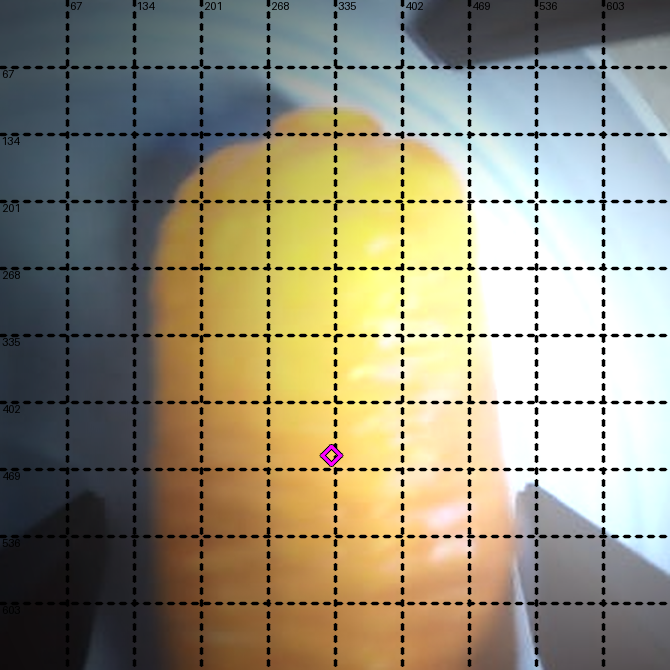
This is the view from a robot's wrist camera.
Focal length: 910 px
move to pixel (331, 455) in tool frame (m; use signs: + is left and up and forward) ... [-0.001, +0.019, -0.016]
